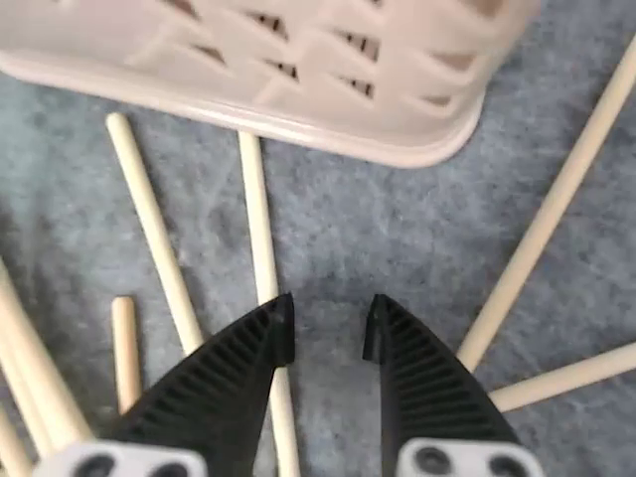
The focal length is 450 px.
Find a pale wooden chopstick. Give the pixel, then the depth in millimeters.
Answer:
(260,229), 128 millimeters

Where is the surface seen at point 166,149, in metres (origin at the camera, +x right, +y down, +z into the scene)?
(-0.049, -0.027, 0.136)

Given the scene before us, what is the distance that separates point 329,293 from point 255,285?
2.2 cm

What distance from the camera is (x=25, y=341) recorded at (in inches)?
5.12

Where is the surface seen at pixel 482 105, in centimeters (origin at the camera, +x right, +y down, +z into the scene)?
(4.5, -3.8, 13.0)

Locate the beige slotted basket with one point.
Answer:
[299,60]

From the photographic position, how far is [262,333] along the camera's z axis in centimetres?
10.8

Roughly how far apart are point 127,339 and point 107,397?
18 mm

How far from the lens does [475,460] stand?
74mm

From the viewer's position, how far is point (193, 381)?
9.4 centimetres

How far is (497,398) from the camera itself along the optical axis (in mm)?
121

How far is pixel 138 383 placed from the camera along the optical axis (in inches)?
5.15

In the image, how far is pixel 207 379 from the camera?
95 millimetres

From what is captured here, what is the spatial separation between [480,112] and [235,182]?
74 mm

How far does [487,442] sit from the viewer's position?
0.261ft
